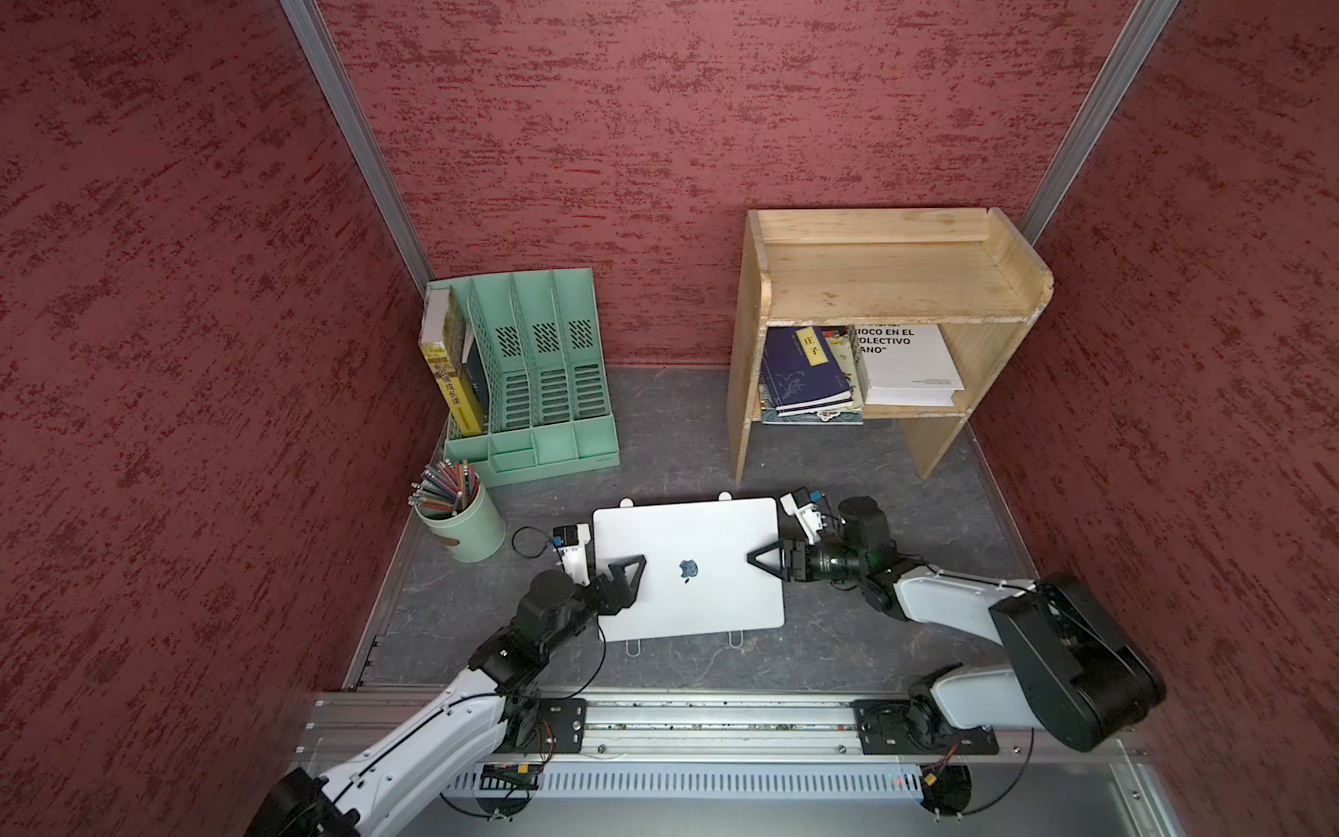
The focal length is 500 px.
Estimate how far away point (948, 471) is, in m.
1.05
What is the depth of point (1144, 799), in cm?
70.7
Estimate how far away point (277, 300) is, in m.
0.69
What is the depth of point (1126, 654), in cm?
45.2
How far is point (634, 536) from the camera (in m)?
0.84
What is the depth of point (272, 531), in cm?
68.6
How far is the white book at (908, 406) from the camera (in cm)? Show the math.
Actual size ≈ 15.1 cm
Edge pixels: (865, 406), (952, 406)
Size in the image = 952 - 865 = 87 px
Distance = focal length · actual size / size in the image = 500 · 15.1 / 87 = 86.8 cm
